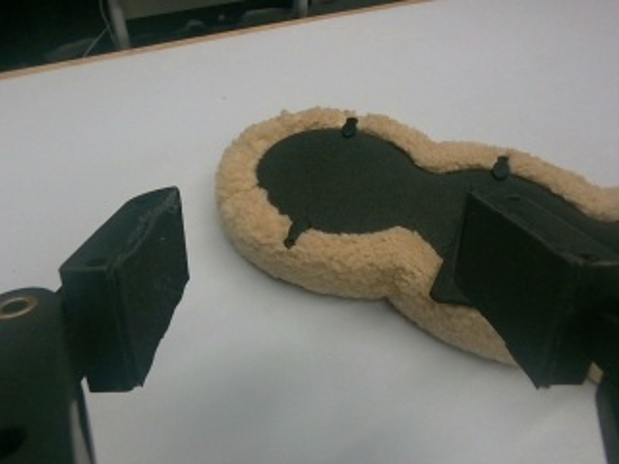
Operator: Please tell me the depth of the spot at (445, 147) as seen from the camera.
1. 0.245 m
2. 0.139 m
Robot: 1.
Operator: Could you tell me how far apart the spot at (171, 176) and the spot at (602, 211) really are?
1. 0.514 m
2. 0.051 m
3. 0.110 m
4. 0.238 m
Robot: 4.
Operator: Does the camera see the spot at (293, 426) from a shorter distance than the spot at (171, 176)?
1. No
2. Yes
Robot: 2.
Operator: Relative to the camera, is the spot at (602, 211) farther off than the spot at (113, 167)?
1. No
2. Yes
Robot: 1.
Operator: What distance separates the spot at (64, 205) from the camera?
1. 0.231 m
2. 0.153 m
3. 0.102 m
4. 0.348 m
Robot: 1.
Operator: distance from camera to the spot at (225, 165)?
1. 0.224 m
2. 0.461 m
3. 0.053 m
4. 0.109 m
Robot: 1.
